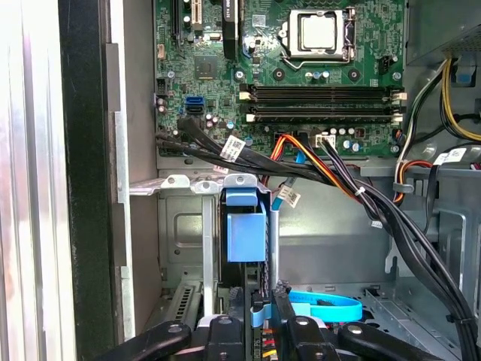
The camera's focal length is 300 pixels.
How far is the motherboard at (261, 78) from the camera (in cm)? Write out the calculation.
Real size ≈ 24.2 cm
Endpoints: (156, 78), (402, 78)
Size in the image = 402 − 156 = 246 px
Distance from the camera = focal length × real size / size in the image = 300 × 24.2 / 246 = 29.5 cm
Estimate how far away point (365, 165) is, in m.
0.308
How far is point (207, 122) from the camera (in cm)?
28.9
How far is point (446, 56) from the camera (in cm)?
27.9
